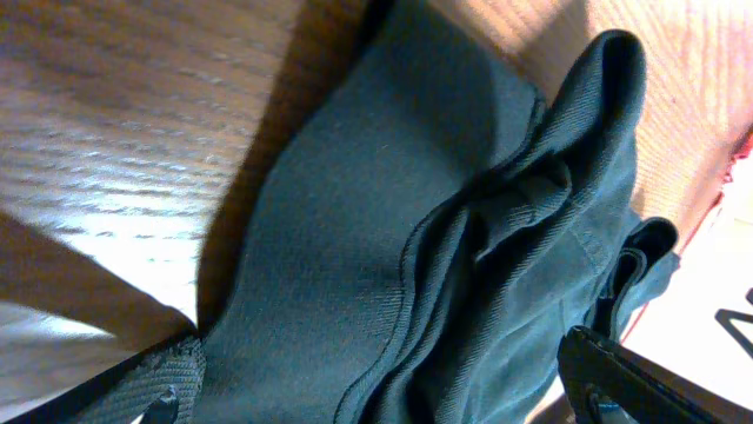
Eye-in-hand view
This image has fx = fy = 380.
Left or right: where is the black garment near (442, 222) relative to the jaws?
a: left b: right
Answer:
b
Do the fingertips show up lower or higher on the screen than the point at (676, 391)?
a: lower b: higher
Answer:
b
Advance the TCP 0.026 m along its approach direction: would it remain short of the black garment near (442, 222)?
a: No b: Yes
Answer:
b
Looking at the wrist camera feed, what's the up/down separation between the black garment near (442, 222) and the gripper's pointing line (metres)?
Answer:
0.017 m up.
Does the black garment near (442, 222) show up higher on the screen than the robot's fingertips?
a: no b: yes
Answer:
b
